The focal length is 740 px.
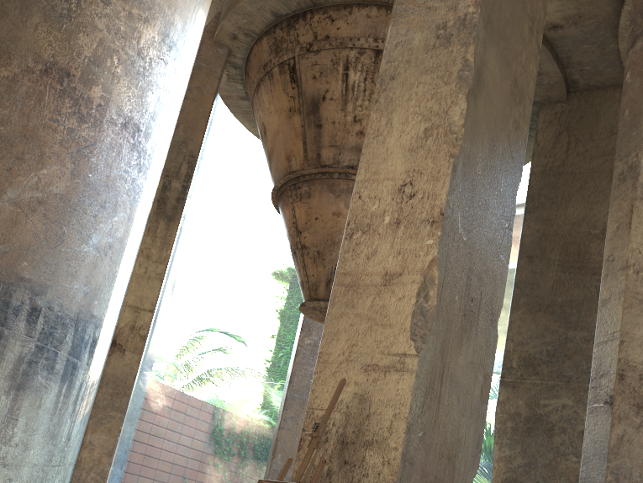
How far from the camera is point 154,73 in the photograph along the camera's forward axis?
1143 cm

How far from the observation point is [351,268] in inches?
170

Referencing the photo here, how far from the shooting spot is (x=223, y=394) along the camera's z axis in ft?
74.2

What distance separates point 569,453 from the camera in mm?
6710

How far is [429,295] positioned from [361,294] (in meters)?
0.40

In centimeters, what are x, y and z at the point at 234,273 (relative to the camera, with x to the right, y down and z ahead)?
(-292, 109, 2457)

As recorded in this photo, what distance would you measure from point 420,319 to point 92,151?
744 cm

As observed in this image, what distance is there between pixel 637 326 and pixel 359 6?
4.29m

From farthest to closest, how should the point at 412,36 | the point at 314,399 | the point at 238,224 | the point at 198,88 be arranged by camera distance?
the point at 238,224 → the point at 198,88 → the point at 412,36 → the point at 314,399

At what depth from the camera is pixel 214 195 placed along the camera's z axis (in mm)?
26215

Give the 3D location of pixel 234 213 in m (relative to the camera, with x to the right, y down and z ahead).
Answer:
(-3.00, -0.95, 25.70)

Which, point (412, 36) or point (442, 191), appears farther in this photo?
point (412, 36)

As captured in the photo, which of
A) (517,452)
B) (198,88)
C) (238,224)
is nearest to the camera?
(517,452)

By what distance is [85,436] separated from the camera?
6827 mm

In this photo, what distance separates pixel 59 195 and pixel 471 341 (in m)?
6.96

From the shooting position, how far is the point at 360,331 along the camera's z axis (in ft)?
13.4

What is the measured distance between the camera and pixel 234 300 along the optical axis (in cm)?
2418

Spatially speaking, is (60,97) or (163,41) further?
(163,41)

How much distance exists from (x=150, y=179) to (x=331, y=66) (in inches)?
194

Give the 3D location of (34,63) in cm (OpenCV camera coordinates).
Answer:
(-376, -231, 983)

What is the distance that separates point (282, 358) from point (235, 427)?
23.9 ft

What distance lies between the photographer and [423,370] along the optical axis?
12.7ft

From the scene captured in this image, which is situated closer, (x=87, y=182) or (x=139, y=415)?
(x=87, y=182)
